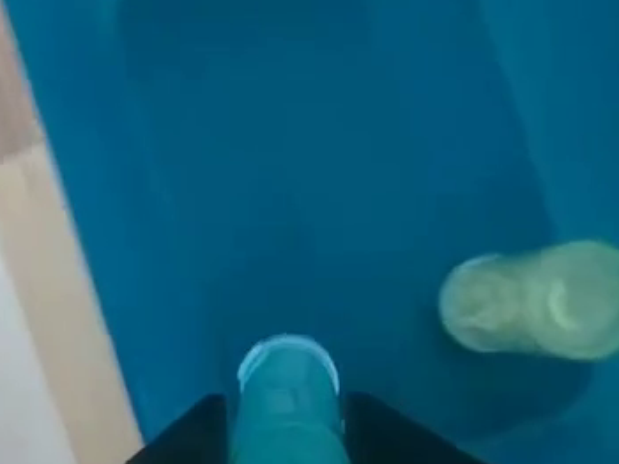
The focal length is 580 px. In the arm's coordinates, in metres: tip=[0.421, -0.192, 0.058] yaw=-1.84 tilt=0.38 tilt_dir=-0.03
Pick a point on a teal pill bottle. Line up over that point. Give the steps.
Teal pill bottle: pixel (285, 436)
Where the gripper would land: (287, 413)
Offset right in the image ~ -0.001 m
Offset up in the image ~ -0.001 m
Image right, in the arm's axes = (cos(yaw), sin(yaw)) = (cos(-1.84), sin(-1.84)) = (-0.266, -0.964)
Image up, in the arm's axes = (-sin(yaw), cos(yaw)) = (0.964, -0.266)
Move = offset right * image right + offset up * image up = -0.001 * (-0.266, -0.964) + (-0.001) * (0.964, -0.266) = (-0.001, 0.001) m
New position = tip + move = (0.421, -0.192) + (-0.001, 0.001) = (0.420, -0.191) m
Length of the move = sqrt((-0.001)**2 + 0.001**2) = 0.001 m
Lined up already (within 0.02 m)? 0.001 < 0.02, so yes
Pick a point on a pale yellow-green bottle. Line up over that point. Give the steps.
Pale yellow-green bottle: pixel (543, 300)
Where the gripper would land: (287, 413)
Offset right in the image ~ 0.050 m
Offset up in the image ~ 0.022 m
Image right, in the arm's axes = (cos(yaw), sin(yaw)) = (cos(-1.84), sin(-1.84)) = (-0.266, -0.964)
Image up, in the arm's axes = (-sin(yaw), cos(yaw)) = (0.964, -0.266)
Move = offset right * image right + offset up * image up = 0.050 * (-0.266, -0.964) + 0.022 * (0.964, -0.266) = (0.008, -0.054) m
New position = tip + move = (0.421, -0.192) + (0.008, -0.054) = (0.429, -0.246) m
Length of the move = sqrt(0.008**2 + (-0.054)**2) = 0.055 m
Lined up already (within 0.02 m)? 0.055 >= 0.02, so no
